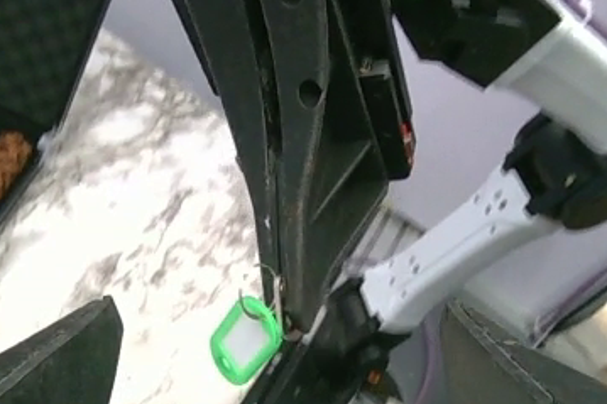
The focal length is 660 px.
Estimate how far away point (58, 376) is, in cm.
11.2
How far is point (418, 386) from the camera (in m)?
0.832
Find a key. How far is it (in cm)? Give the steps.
Position in the image: (240, 337)
Edges: (222, 321), (270, 361)
Apparent span = √((270 - 222)² + (361 - 321)²) = 62 px
Physical span ≈ 2.2 cm
Distance = focal length · physical span / apparent span = 660 · 2.2 / 62 = 23.4 cm
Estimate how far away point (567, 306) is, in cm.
93.0
